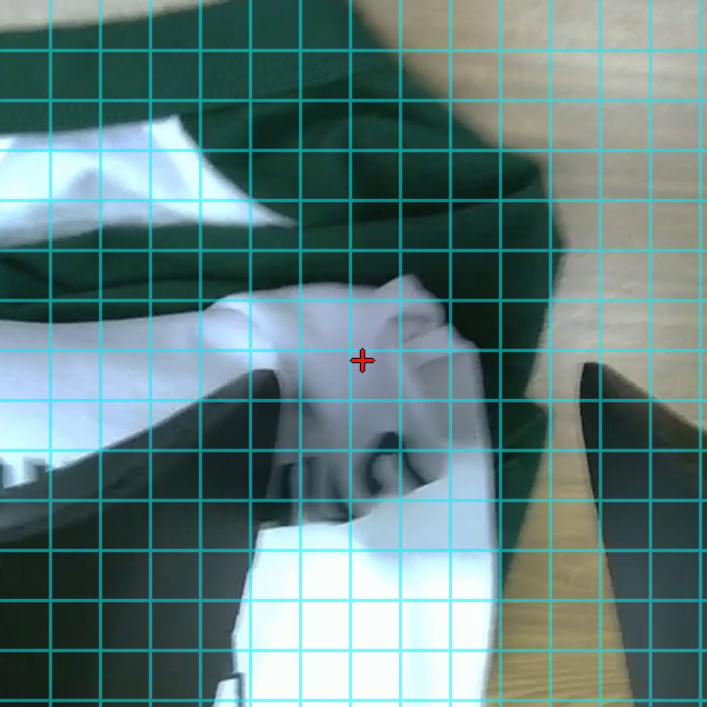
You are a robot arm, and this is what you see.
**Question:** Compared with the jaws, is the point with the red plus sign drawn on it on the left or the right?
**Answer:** left

